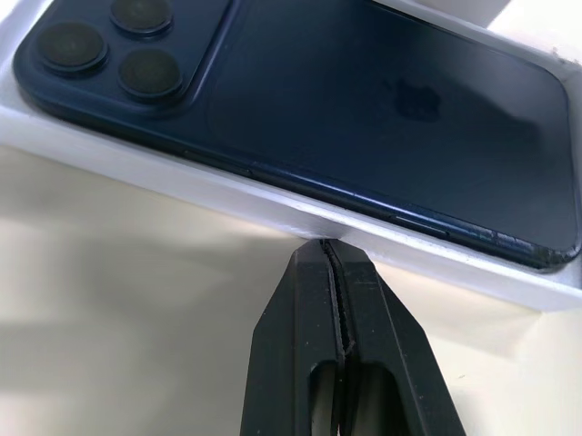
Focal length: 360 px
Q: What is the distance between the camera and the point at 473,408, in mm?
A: 99 mm
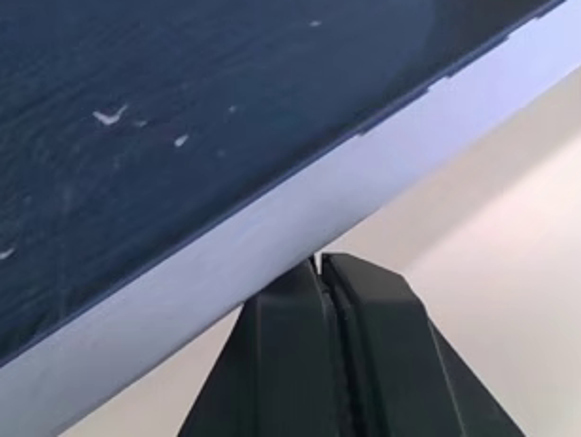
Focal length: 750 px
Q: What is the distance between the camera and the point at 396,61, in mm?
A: 101 mm
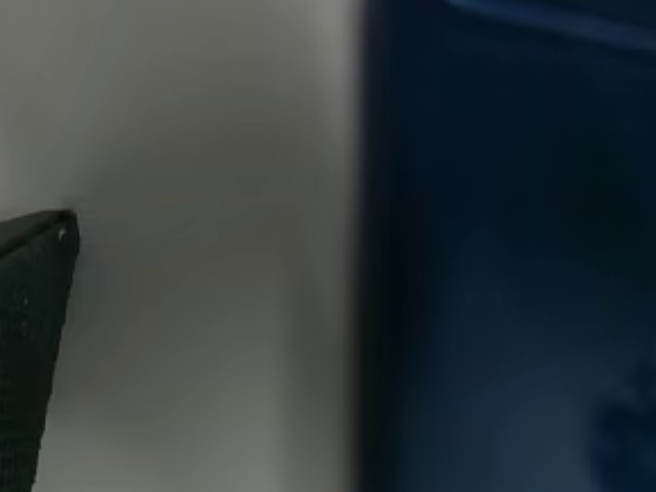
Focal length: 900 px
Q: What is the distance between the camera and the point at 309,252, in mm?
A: 113 mm
